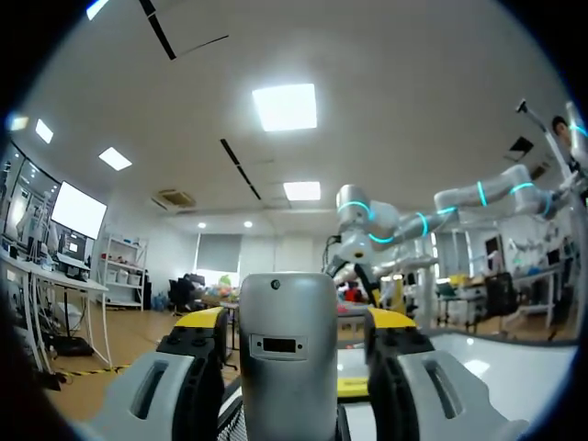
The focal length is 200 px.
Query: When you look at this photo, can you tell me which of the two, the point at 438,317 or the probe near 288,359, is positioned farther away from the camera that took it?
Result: Given the point at 438,317 and the probe near 288,359, the farther one from the lens is the point at 438,317.
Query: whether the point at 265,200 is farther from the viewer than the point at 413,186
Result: Yep
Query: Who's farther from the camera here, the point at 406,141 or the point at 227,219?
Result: From the camera's viewpoint, the farther of the point at 406,141 and the point at 227,219 is the point at 227,219.
